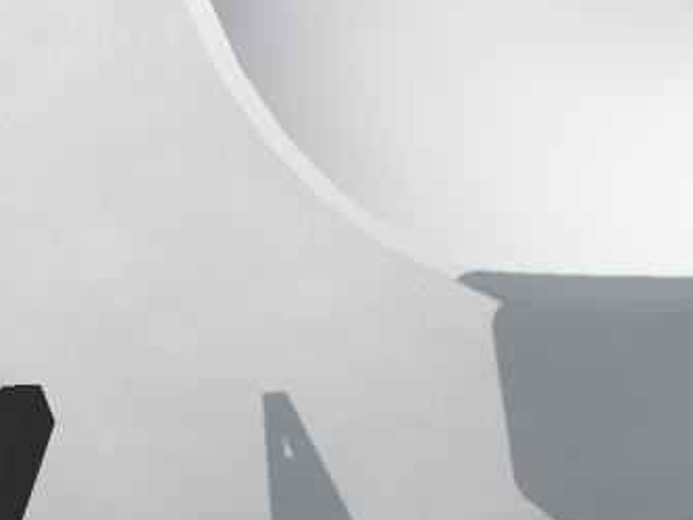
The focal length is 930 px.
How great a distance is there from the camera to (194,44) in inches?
6.12

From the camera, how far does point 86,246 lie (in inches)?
7.24

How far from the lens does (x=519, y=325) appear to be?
198 millimetres

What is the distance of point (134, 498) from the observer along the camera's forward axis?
0.237m

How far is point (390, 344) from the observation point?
0.202m

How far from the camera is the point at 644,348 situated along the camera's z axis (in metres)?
0.203

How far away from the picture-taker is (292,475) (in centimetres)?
23.2

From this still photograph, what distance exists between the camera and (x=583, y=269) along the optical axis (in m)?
0.151

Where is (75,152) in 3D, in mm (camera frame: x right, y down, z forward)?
(-48, -19, 170)

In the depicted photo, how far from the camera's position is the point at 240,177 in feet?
0.568
